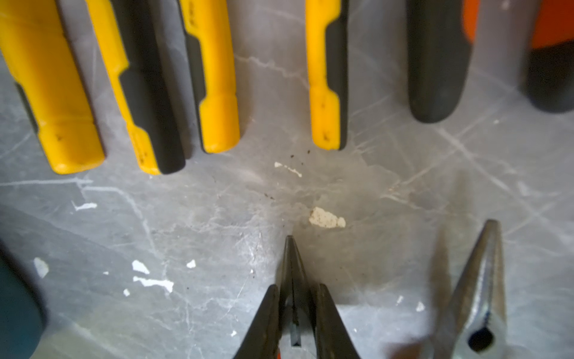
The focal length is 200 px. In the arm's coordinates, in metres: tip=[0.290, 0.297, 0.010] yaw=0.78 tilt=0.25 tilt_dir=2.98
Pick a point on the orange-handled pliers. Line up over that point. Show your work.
Orange-handled pliers: at (290, 258)
Where the gripper would land: (294, 295)
Gap right in the picture ~ -0.002 m
Gap up in the picture ~ 0.021 m
Picture right, in the arm's axes = (cos(yaw), sin(yaw)) = (cos(0.78), sin(0.78)) = (0.711, 0.703)
Picture up, in the arm's axes = (-sin(yaw), cos(yaw)) = (-0.703, 0.711)
Move = gap right * picture right + gap up * picture up = -0.002 * (0.711, 0.703) + 0.021 * (-0.703, 0.711) = (-0.016, 0.014) m
Target = tip + move = (0.290, 0.297) + (-0.016, 0.014) = (0.274, 0.311) m
Distance to move = sqrt((-0.016)**2 + 0.014**2) = 0.021 m
Lined up before the move (within 0.02 m)? 0.021 >= 0.02, so no
